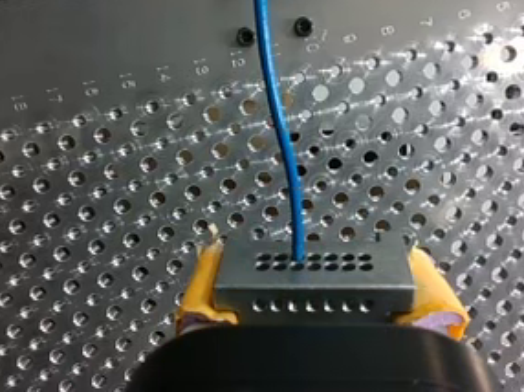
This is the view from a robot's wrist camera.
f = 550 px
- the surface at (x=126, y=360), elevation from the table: 0mm
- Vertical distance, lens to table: 299mm
